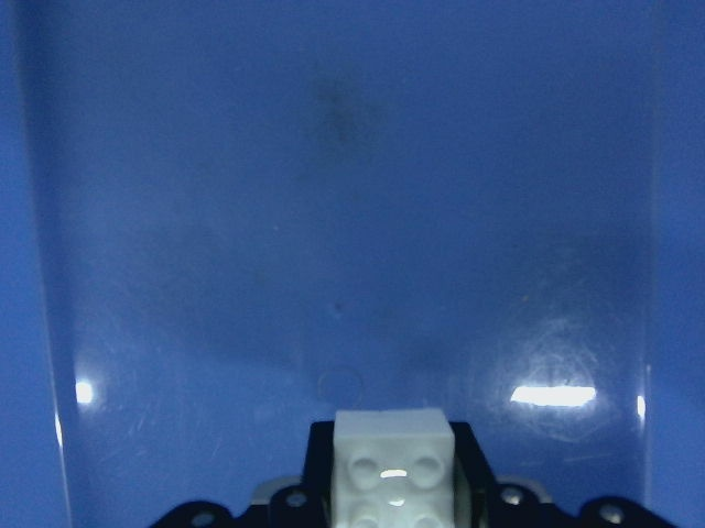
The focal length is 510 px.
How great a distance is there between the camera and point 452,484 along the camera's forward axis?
13.2cm

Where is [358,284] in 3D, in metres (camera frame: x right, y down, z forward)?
(0.000, 0.008, 0.181)

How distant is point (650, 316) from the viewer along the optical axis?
17.7cm

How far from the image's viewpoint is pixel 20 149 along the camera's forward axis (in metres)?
0.177

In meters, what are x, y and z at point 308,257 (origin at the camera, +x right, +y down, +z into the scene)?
(-0.017, -0.002, 0.181)

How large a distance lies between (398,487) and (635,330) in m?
0.104

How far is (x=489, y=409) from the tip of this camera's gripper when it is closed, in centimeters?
4.2

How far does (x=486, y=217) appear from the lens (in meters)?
0.176

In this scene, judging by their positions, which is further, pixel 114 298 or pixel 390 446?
pixel 114 298

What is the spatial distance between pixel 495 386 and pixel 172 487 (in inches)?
5.00

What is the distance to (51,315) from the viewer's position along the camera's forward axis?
7.32 inches

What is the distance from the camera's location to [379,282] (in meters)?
0.180

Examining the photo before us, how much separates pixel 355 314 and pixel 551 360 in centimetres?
7.1

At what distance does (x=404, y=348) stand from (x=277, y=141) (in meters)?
0.086

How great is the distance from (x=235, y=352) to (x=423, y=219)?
83 mm

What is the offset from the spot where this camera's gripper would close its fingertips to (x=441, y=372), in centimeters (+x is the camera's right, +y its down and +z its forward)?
(1.8, -1.9, 2.2)

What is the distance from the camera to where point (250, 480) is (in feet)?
0.628

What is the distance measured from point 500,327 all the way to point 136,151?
0.143 metres

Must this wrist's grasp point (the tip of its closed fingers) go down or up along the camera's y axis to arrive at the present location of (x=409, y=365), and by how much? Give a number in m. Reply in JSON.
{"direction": "up", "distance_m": 0.022}

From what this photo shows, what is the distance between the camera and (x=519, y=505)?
0.110m

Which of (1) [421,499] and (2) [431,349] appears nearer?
(1) [421,499]

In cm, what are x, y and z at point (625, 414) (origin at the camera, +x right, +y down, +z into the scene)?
(9.5, 5.4, 18.1)

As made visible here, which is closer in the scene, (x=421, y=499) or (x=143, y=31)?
(x=421, y=499)

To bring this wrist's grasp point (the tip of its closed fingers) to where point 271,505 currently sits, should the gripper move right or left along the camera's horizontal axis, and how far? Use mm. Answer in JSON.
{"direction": "left", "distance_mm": 30}

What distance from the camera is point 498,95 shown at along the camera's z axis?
0.562ft
